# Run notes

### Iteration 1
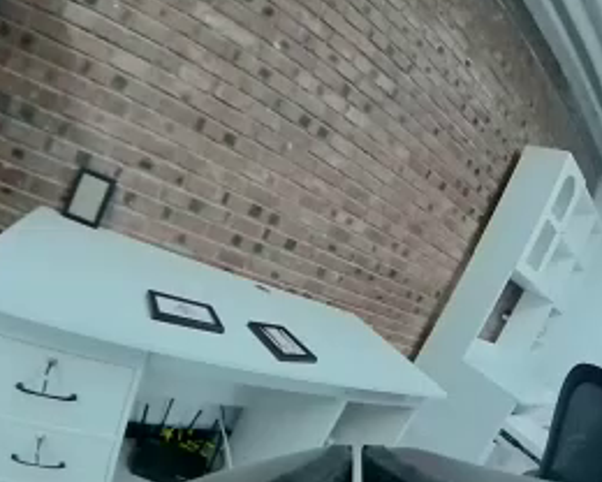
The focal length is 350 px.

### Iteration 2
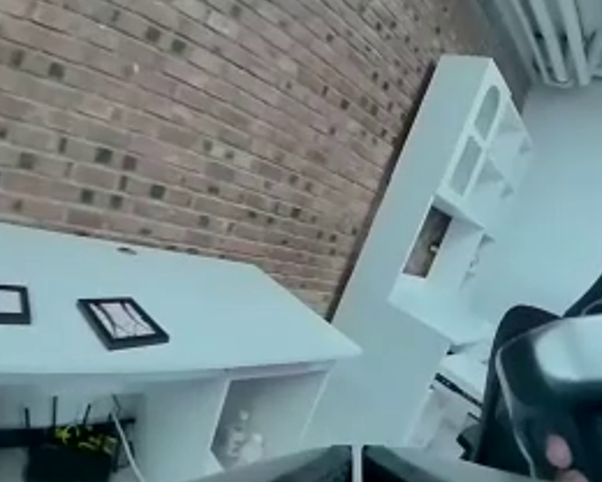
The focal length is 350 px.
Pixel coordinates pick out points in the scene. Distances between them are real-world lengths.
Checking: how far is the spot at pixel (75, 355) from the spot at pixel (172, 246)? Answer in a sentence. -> The real-world distance between the spot at pixel (75, 355) and the spot at pixel (172, 246) is approximately 69.7 centimeters.
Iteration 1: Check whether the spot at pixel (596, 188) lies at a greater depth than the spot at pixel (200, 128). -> Yes.
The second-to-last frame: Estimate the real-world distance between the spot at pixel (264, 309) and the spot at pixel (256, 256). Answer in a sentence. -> Measured in 3D, the distance from the spot at pixel (264, 309) to the spot at pixel (256, 256) is 30.1 centimeters.
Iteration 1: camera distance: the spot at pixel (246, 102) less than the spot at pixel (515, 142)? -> Yes.
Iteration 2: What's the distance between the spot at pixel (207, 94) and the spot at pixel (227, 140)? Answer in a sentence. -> The real-world distance between the spot at pixel (207, 94) and the spot at pixel (227, 140) is approximately 16.1 centimeters.
